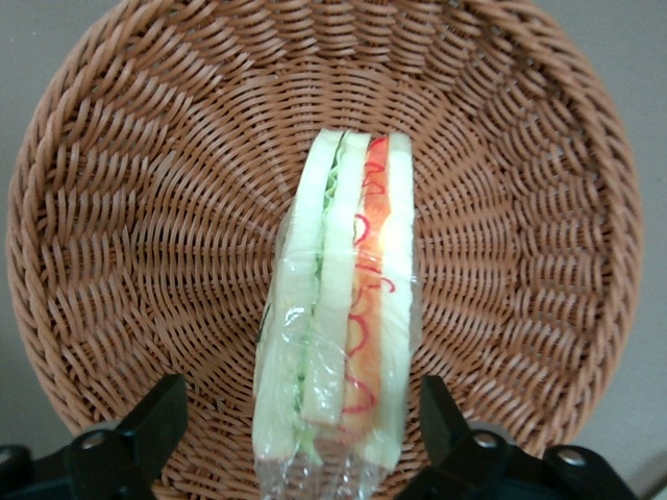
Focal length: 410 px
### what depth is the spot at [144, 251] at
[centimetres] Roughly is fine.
23

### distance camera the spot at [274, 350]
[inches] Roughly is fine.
5

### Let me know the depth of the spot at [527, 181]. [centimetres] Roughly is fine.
21

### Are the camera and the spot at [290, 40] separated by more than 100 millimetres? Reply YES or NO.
YES

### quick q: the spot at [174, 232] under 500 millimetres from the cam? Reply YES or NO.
YES

